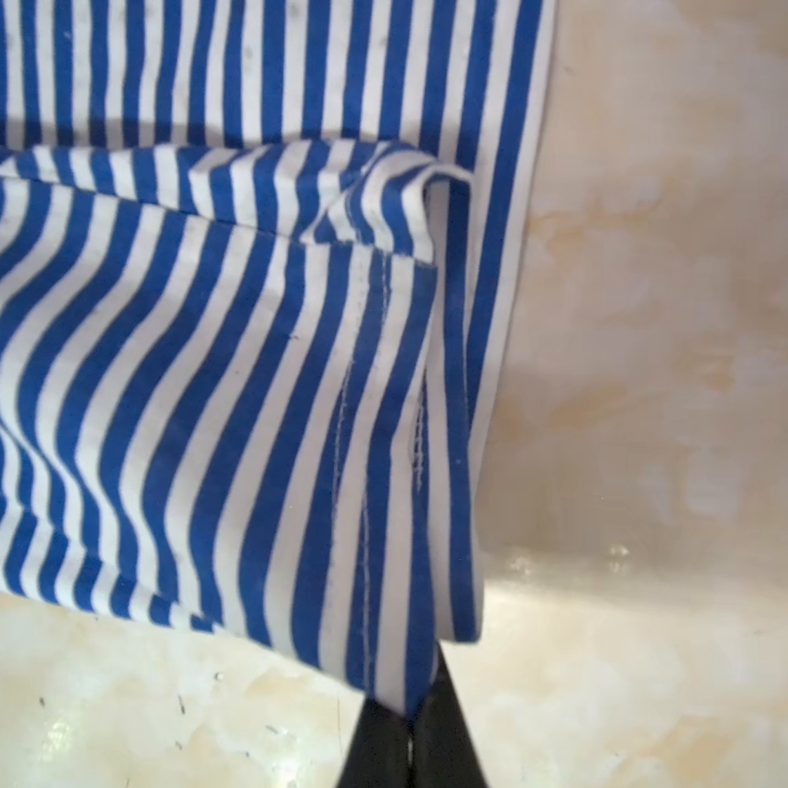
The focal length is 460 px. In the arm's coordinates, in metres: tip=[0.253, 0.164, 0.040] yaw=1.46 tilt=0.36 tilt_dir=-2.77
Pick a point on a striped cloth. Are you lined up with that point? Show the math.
Striped cloth: at (145, 236)
Spot straight below the gripper: (426, 579)
Offset right in the picture ≈ -0.064 m
Offset up in the picture ≈ 0.082 m
Picture right, in the arm's axes = (cos(yaw), sin(yaw)) = (cos(1.46), sin(1.46)) = (0.111, 0.994)
Picture up, in the arm's axes = (-sin(yaw), cos(yaw)) = (-0.994, 0.111)
Move = offset right × picture right + offset up × picture up = -0.064 × (0.111, 0.994) + 0.082 × (-0.994, 0.111) = (-0.089, -0.055) m
Goal = tip + move = (0.253, 0.164) + (-0.089, -0.055) = (0.164, 0.109) m
Length of the move = √((-0.089)² + (-0.055)²) = 0.105 m
Lined up (within 0.02 m)? 0.105 ≥ 0.02, so no
